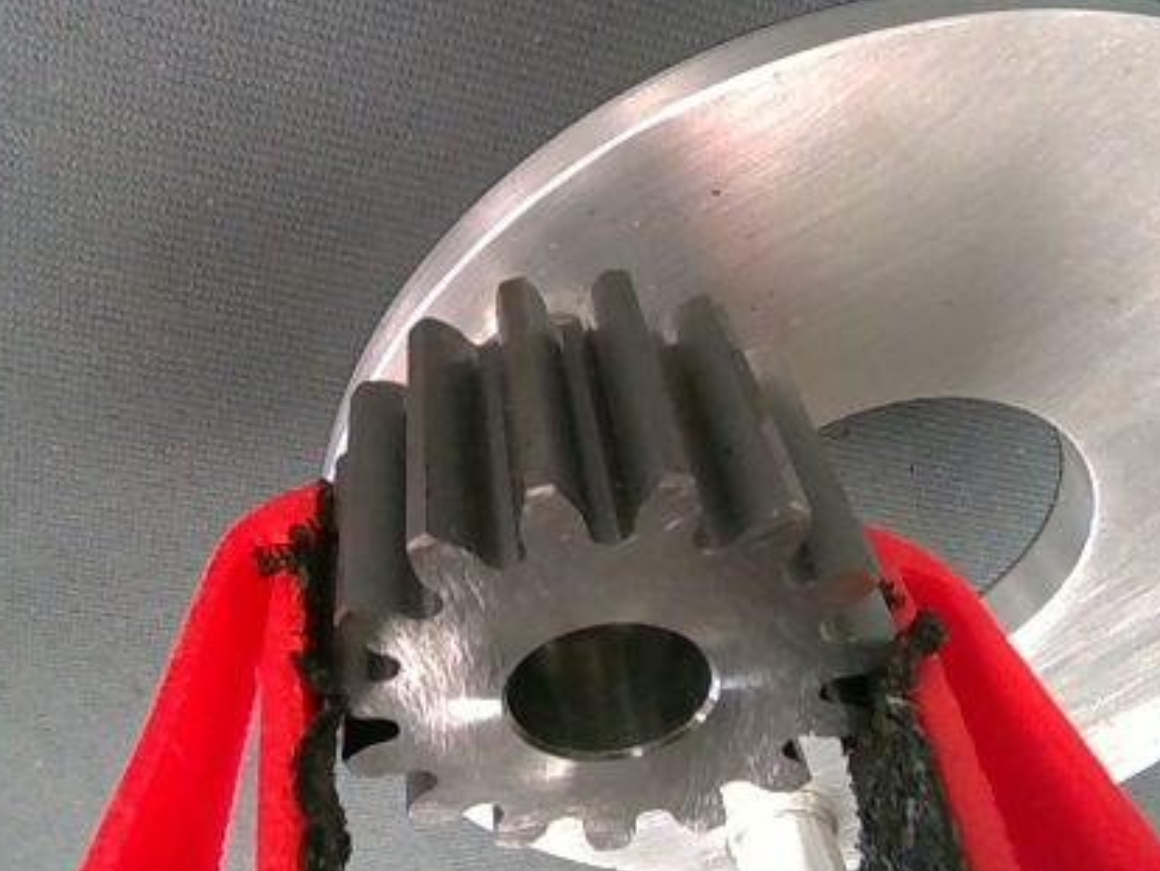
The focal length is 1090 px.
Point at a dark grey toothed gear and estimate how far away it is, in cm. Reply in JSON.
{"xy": [606, 597], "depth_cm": 7.3}
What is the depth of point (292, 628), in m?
0.08
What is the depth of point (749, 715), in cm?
8.1
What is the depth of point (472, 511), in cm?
7.3
